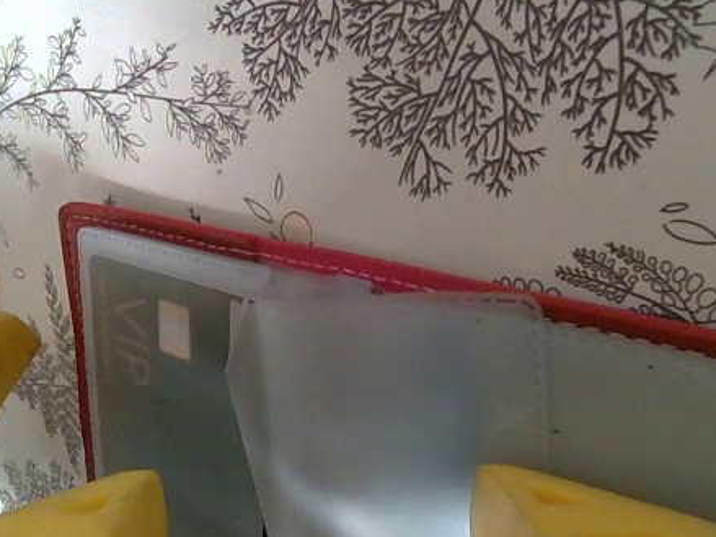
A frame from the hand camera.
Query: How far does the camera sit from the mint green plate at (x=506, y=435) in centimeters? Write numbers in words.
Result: Mint green plate not visible
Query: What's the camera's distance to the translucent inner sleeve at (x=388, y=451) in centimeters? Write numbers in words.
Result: Ten centimetres
